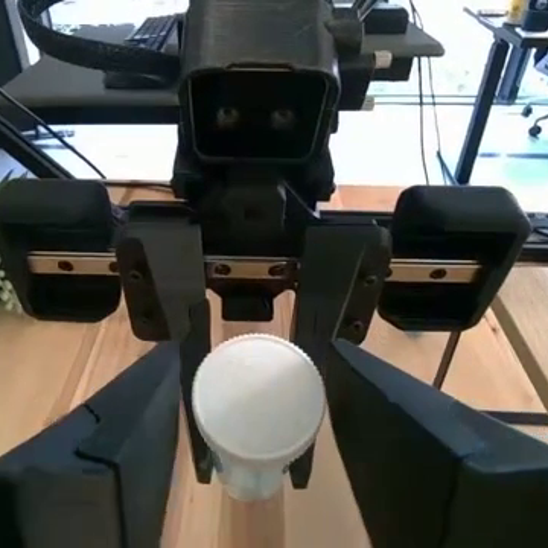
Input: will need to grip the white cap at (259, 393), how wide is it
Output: Probably around 25 mm.
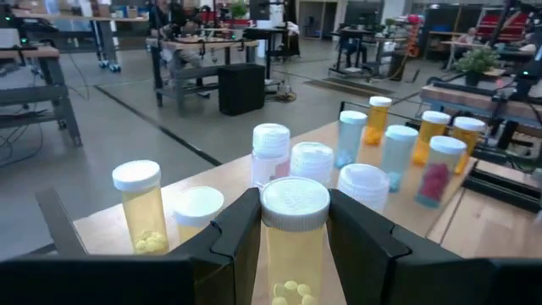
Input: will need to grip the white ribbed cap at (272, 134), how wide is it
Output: Probably around 30 mm.
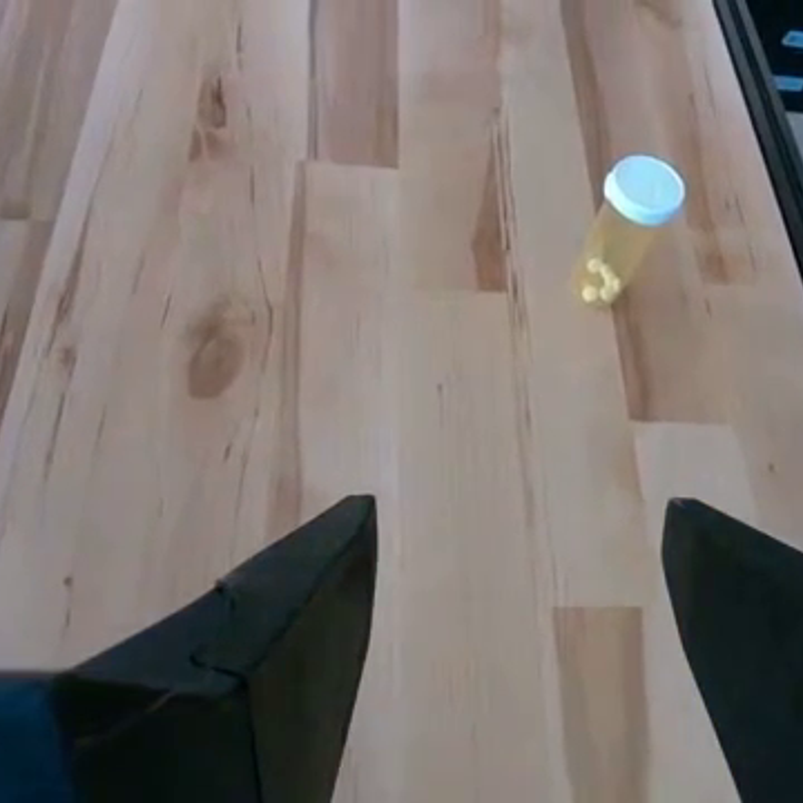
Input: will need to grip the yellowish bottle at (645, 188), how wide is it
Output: Probably around 23 mm.
